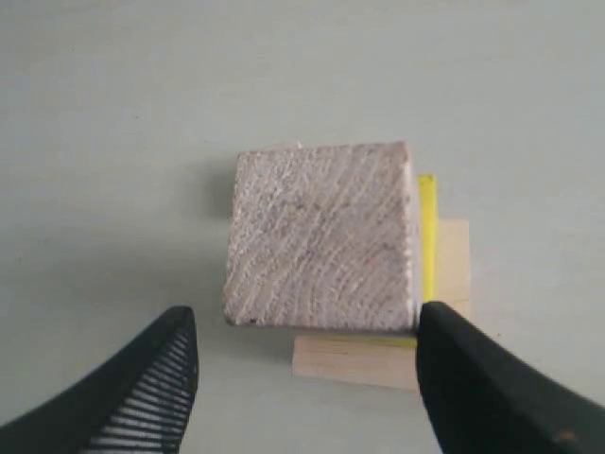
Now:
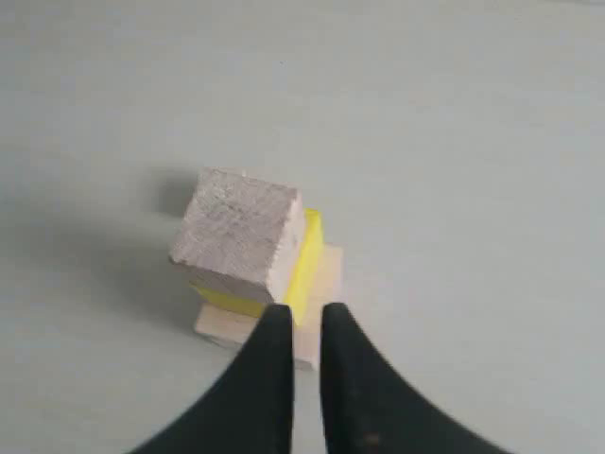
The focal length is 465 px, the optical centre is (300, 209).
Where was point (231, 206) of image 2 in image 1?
[298, 204]
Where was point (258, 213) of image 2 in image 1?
[350, 204]
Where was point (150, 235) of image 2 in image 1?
[208, 252]
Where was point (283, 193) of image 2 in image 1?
[381, 156]
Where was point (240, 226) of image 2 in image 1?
[326, 234]
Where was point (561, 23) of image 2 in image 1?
out of view
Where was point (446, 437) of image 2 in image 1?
on the gripper
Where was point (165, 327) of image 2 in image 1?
[255, 360]
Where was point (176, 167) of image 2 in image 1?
[216, 163]
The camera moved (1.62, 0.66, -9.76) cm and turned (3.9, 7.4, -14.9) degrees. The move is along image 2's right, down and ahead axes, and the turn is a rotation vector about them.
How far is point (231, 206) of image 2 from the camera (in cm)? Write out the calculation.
Same point in image 1: (298, 204)
Lens distortion: small
Without the rotation = (298, 204) rotated by (-3.9, -7.4, 14.9) degrees = (235, 227)
Shift in y = 227 − 206 = 21 px
Pixels from centre = 227 − 209 = 18 px
Depth = (focal length × move down − pixels from centre × move ahead) ÷ shift = (465 × 0.66 − 18 × (-9.76)) ÷ 21 = (306.9 − (-175.68)) ÷ 21 = 482.58 ÷ 21 = 23.0 cm
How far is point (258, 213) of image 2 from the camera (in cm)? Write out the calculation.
Same point in image 1: (350, 204)
Lens distortion: small
Without the rotation = (350, 204) rotated by (-3.9, -7.4, 14.9) degrees = (286, 241)
Shift in x = 286 − 258 = 28 px
Pixels from centre = 286 − 300 = -14 px
Depth = (focal length × move right − pixels from centre × move ahead) ÷ shift = (465 × 1.62 − (-14) × (-9.76)) ÷ 28 = (753.3 − 136.64) ÷ 28 = 616.66 ÷ 28 = 22.0 cm
